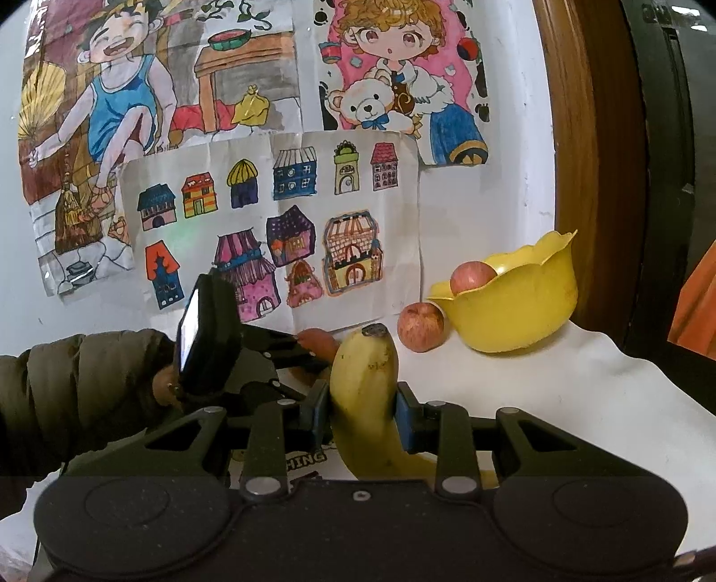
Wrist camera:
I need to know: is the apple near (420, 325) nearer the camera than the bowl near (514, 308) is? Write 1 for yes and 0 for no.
0
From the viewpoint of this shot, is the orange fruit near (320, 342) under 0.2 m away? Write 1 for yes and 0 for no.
0
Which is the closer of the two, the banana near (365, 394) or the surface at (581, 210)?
The banana near (365, 394) is the nearer one.
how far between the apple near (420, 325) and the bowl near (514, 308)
It comes to 0.126 m.
